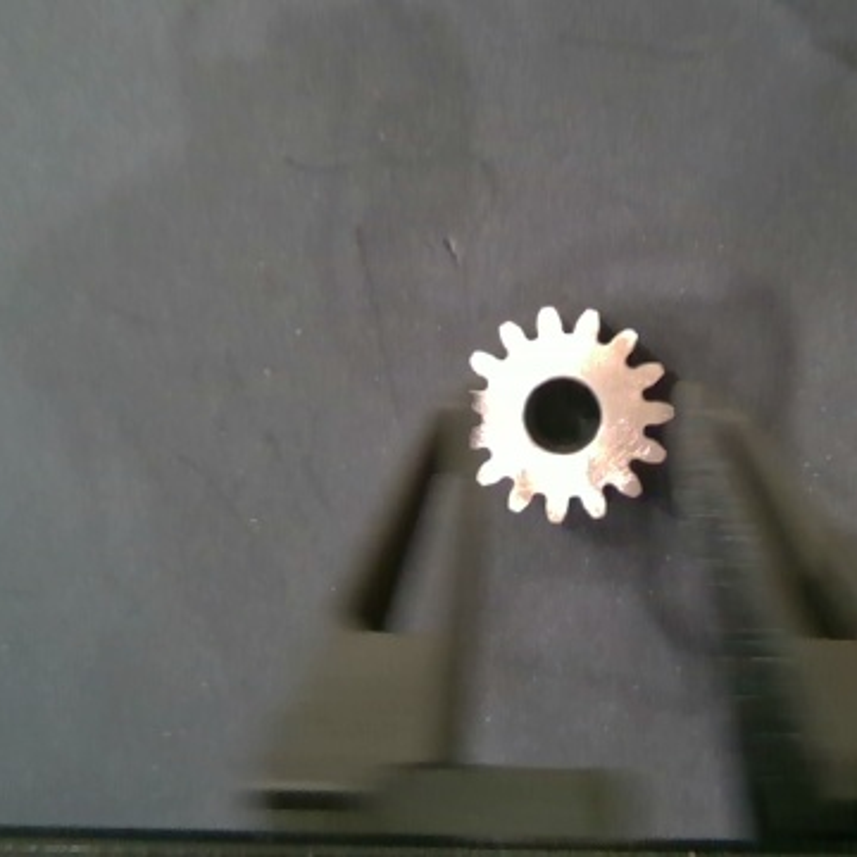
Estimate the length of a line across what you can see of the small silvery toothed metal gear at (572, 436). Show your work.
Real size: about 3.3 cm
Edges: (572, 329), (572, 501)
Apparent size = 501 - 329 = 172 px
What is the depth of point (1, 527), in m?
0.190
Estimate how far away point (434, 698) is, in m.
0.074
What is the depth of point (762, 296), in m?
0.166
